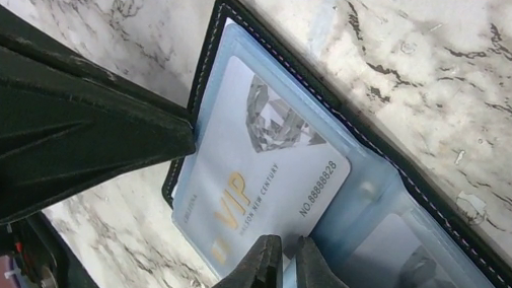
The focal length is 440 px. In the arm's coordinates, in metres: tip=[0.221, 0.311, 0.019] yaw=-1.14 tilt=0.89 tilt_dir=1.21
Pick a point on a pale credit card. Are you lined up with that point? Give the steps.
Pale credit card: at (268, 176)
Spot straight below the gripper: (306, 238)
Offset right in the picture ≈ -0.010 m
Offset up in the picture ≈ 0.022 m
Picture right, in the arm's axes = (cos(yaw), sin(yaw)) = (cos(-1.14), sin(-1.14)) = (0.418, -0.909)
Picture up, in the arm's axes = (-sin(yaw), cos(yaw)) = (0.909, 0.418)
Move = offset right · picture right + offset up · picture up = -0.010 · (0.418, -0.909) + 0.022 · (0.909, 0.418) = (0.016, 0.018) m
Goal = tip + move = (0.221, 0.311) + (0.016, 0.018) = (0.237, 0.329) m
Distance to move = √(0.016² + 0.018²) = 0.024 m
Lined up (within 0.02 m)? 0.024 ≥ 0.02, so no
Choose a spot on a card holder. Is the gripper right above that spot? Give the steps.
Card holder: at (446, 278)
Spot straight below the gripper: (306, 238)
Offset right in the picture ≈ 0.054 m
Offset up in the picture ≈ 0.004 m
Picture right, in the arm's axes = (cos(yaw), sin(yaw)) = (cos(-1.14), sin(-1.14)) = (0.418, -0.909)
Picture up, in the arm's axes = (-sin(yaw), cos(yaw)) = (0.909, 0.418)
Move = offset right · picture right + offset up · picture up = 0.054 · (0.418, -0.909) + 0.004 · (0.909, 0.418) = (0.026, -0.047) m
Goal = tip + move = (0.221, 0.311) + (0.026, -0.047) = (0.247, 0.264) m
Distance to move = √(0.026² + (-0.047)²) = 0.054 m
Lined up (within 0.02 m)? 0.054 ≥ 0.02, so no
